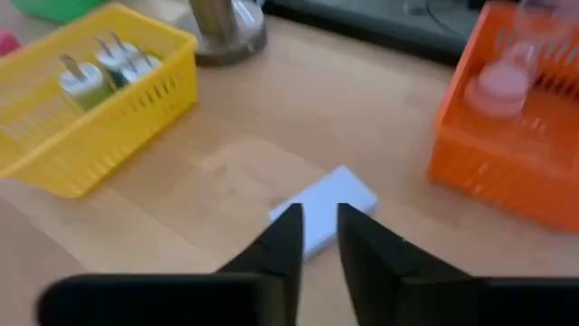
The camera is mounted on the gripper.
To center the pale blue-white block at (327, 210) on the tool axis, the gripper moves 0.012 m to the right and 0.037 m down.
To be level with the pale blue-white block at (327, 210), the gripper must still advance 0.069 m.
